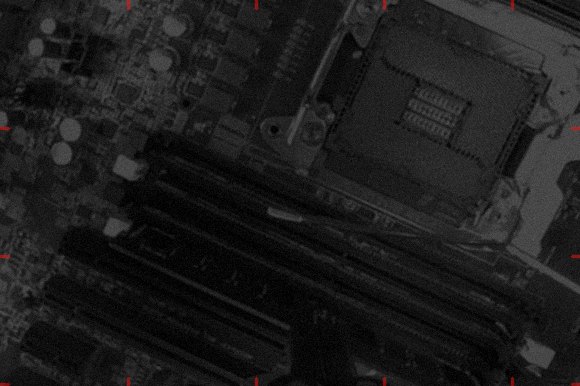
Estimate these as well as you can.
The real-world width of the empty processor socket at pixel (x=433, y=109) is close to 58 mm.
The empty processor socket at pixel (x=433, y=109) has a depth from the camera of 196 mm.
